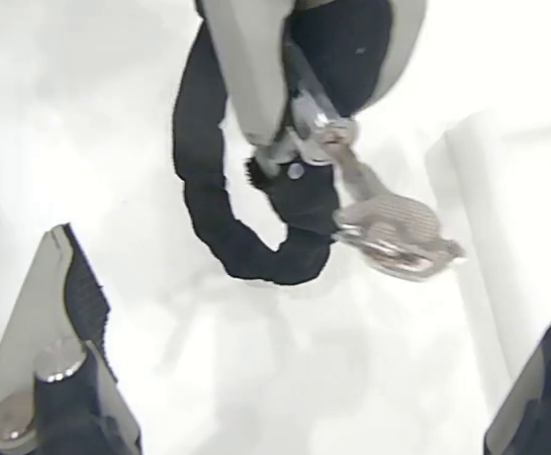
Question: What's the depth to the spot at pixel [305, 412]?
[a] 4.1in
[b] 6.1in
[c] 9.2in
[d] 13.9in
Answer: [d]

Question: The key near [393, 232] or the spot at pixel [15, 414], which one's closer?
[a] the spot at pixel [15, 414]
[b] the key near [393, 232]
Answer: [a]

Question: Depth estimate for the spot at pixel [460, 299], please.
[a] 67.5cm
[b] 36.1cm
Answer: [b]

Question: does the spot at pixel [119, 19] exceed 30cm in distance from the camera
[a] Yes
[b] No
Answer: [a]

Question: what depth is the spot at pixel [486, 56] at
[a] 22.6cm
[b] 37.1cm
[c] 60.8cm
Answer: [b]

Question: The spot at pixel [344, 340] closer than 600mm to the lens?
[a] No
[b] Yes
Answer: [b]

